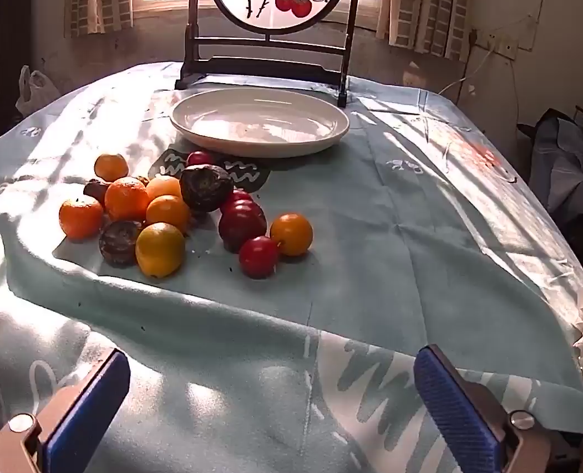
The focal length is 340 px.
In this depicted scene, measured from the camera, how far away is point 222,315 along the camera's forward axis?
0.20m

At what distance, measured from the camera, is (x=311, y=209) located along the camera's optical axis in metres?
0.34

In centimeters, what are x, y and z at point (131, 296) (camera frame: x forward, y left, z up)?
(20.6, 10.6, -3.9)

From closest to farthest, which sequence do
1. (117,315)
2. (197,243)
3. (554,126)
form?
(117,315), (197,243), (554,126)

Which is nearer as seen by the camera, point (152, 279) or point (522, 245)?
point (152, 279)

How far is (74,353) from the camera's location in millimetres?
170

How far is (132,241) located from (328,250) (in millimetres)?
165

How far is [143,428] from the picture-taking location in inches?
5.59

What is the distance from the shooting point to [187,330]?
0.20m

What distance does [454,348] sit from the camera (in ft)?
0.72

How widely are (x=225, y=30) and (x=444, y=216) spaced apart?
1233mm

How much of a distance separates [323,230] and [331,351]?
0.15 meters

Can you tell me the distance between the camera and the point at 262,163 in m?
0.41

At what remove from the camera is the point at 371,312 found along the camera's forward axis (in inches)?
9.57

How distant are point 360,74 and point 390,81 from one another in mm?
123

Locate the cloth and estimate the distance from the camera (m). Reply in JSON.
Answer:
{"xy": [334, 279], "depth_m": 0.268}

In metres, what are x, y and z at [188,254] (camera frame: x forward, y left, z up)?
(0.275, 0.085, -0.015)

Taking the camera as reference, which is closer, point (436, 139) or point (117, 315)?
point (117, 315)
